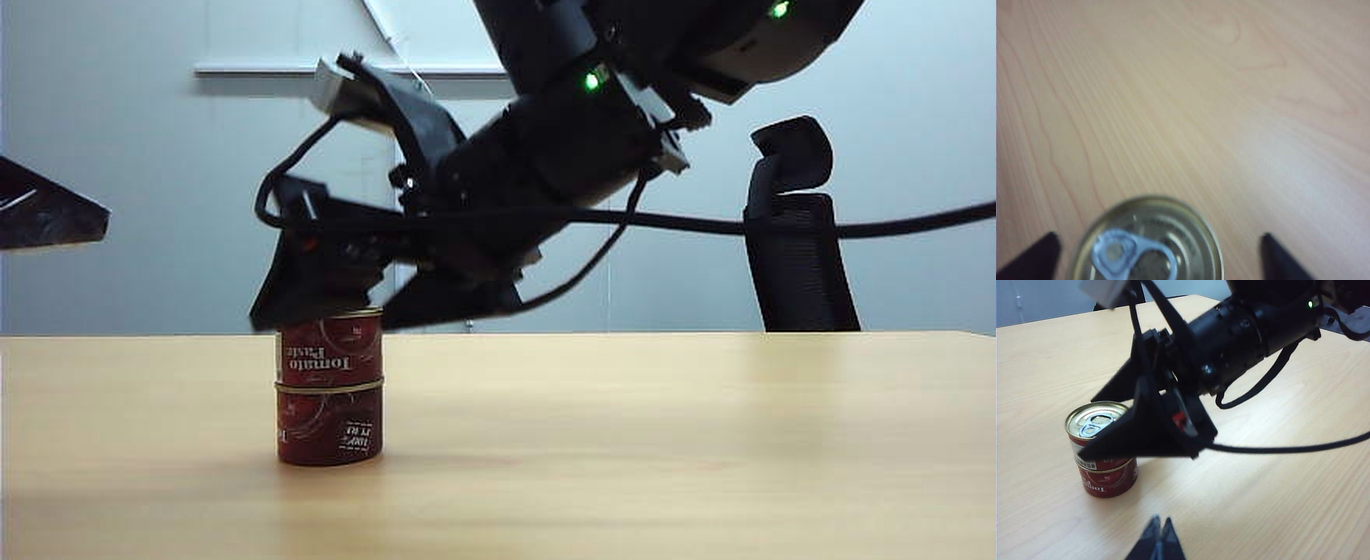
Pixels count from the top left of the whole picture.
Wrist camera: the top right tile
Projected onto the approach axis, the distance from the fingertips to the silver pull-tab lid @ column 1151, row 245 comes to 24 mm.
